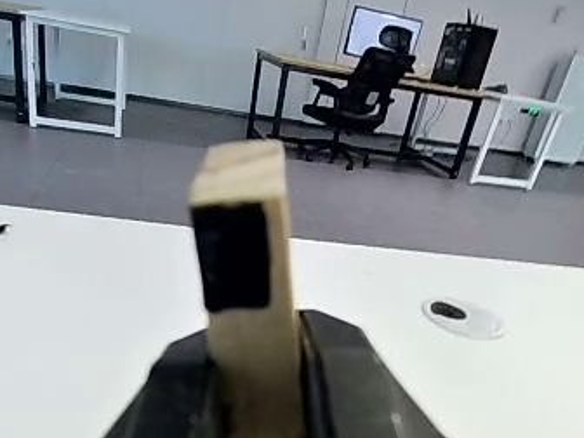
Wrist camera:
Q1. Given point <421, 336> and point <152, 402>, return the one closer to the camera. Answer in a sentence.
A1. I'd say point <152, 402>.

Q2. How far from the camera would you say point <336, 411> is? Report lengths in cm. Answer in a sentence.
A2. That's 6.2 cm.

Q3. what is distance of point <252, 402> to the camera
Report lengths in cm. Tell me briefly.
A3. Approximately 7.3 cm.

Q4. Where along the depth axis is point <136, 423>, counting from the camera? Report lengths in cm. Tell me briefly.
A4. Maybe 6.0 cm.

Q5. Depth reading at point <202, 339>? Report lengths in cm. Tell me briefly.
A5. Maybe 7.9 cm.

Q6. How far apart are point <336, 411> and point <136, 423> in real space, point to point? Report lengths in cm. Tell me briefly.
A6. Somewhere around 2.5 cm.

